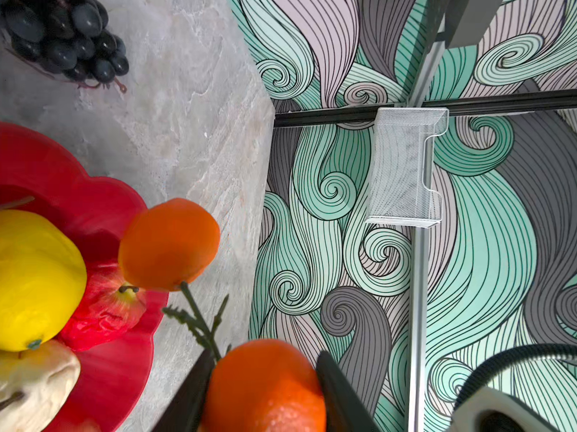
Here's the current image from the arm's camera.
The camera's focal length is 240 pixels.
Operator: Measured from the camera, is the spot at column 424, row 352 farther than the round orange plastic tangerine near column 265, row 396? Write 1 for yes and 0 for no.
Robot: 1
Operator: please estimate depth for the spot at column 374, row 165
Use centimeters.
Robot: roughly 64.0 cm
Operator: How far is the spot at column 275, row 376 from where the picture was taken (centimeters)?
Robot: roughly 7.2 cm
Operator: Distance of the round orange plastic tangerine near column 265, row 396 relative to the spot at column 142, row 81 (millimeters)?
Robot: roughly 329 mm
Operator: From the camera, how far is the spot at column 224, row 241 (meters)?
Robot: roughly 0.480 m
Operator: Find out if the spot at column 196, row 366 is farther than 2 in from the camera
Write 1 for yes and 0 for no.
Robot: 1
